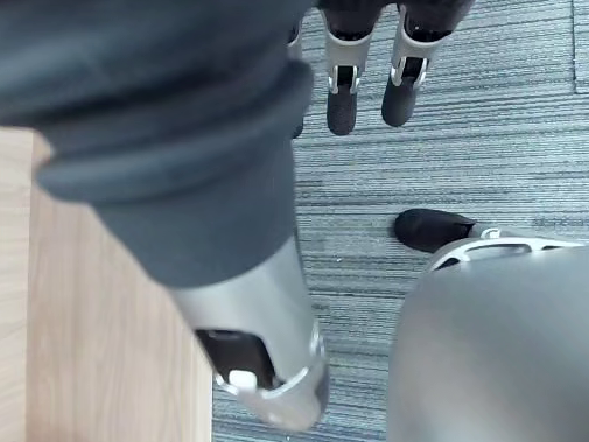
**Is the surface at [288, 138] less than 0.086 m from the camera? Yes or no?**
Yes

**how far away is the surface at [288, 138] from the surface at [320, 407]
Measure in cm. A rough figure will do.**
8

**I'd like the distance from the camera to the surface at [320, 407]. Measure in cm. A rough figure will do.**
10

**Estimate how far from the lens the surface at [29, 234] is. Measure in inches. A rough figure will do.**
27

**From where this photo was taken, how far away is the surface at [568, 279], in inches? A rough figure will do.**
6

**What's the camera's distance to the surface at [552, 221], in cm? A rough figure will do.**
51

